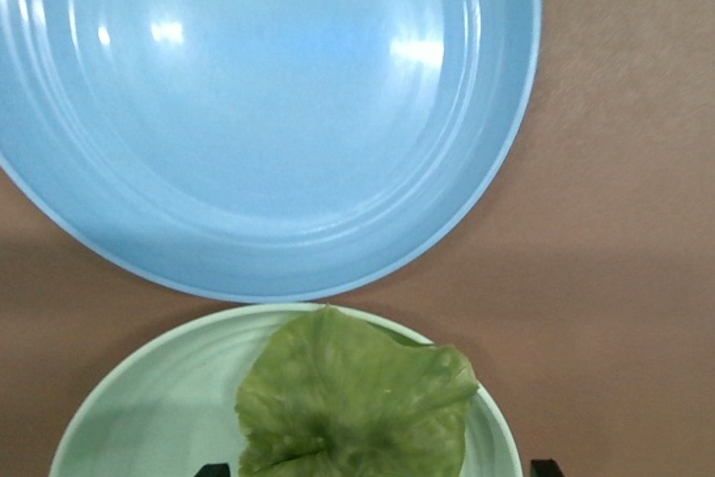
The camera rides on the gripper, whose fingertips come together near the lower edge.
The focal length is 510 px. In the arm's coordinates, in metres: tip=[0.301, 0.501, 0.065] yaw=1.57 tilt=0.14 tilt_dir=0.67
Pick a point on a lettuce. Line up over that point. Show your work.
Lettuce: at (350, 427)
Going straight down, the gripper lands at: (382, 444)
Error right in the image ≈ -0.011 m
Error up in the image ≈ 0.005 m
Image right, in the arm's axes = (cos(yaw), sin(yaw)) = (cos(1.57), sin(1.57)) = (0.001, 1.000)
Image up, in the arm's axes = (-sin(yaw), cos(yaw)) = (-1.000, 0.001)
Move = error right * image right + error up * image up = -0.011 * (0.001, 1.000) + 0.005 * (-1.000, 0.001) = (-0.005, -0.011) m
Target = tip + move = (0.301, 0.501) + (-0.005, -0.011) = (0.296, 0.490) m
Distance to move = sqrt((-0.005)^2 + (-0.011)^2) = 0.012 m
Already lined up (within 0.02 m)? 0.012 < 0.02, so yes
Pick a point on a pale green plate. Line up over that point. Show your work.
Pale green plate: at (126, 400)
Going straight down, the gripper lands at: (382, 444)
Error right in the image ≈ -0.103 m
Error up in the image ≈ 0.003 m
Image right, in the arm's axes = (cos(yaw), sin(yaw)) = (cos(1.57), sin(1.57)) = (0.001, 1.000)
Image up, in the arm's axes = (-sin(yaw), cos(yaw)) = (-1.000, 0.001)
Move = error right * image right + error up * image up = -0.103 * (0.001, 1.000) + 0.003 * (-1.000, 0.001) = (-0.003, -0.103) m
Target = tip + move = (0.301, 0.501) + (-0.003, -0.103) = (0.298, 0.398) m
Distance to move = sqrt((-0.003)^2 + (-0.103)^2) = 0.103 m
Already lined up (within 0.02 m)? 0.103 >= 0.02, so no
